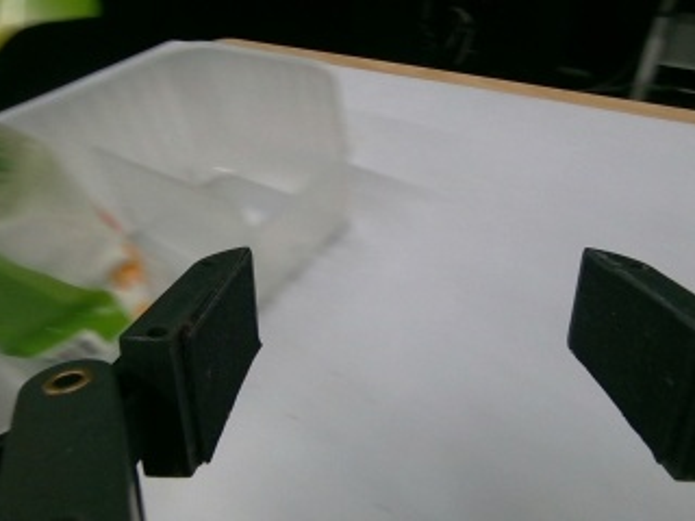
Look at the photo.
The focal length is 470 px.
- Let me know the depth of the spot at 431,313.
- 24.5 centimetres
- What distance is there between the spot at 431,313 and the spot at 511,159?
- 15.8 centimetres
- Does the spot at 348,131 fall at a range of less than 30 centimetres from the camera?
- no
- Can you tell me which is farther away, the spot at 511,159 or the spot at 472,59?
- the spot at 472,59
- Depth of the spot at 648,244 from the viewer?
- 26.1 centimetres
